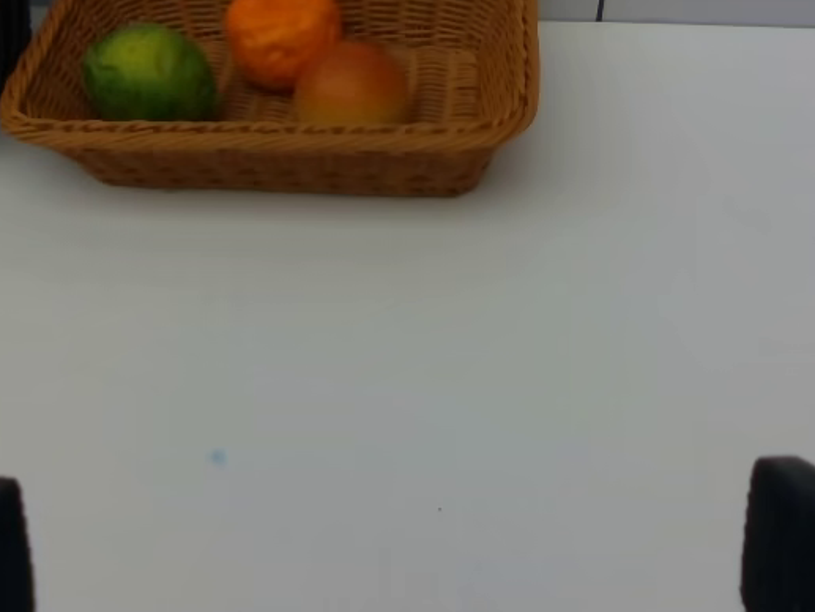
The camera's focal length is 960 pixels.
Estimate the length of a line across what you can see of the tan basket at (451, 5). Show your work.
Physical size ≈ 29.9 cm
Edges: (18, 69), (538, 69)
Apparent size = 538 − 18 = 520 px
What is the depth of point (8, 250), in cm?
55.0
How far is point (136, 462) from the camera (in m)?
0.45
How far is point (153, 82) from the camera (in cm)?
55.6
